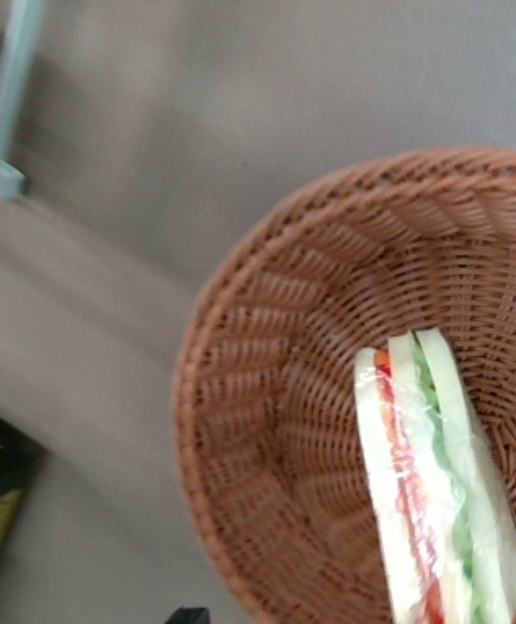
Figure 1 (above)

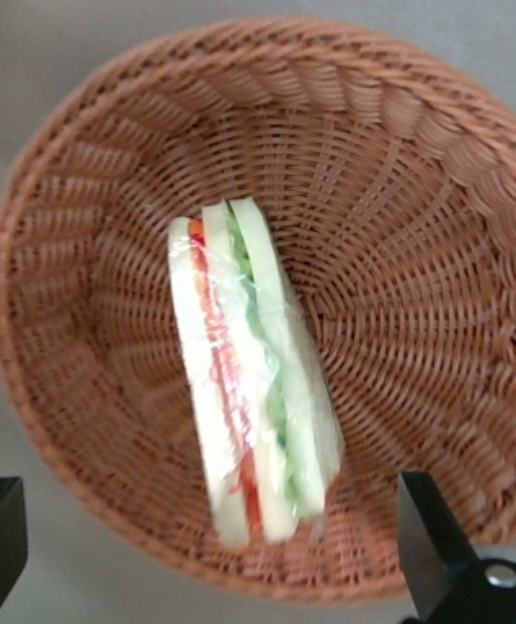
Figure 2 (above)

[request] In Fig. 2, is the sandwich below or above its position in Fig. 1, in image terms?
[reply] above
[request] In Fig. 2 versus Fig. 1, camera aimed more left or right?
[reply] right
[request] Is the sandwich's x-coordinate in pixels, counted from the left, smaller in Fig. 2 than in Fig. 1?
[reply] yes
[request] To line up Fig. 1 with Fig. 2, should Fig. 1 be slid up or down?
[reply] up
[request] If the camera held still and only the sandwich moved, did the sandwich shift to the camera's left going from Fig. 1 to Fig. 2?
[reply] yes
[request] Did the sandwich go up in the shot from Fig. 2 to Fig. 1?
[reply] no
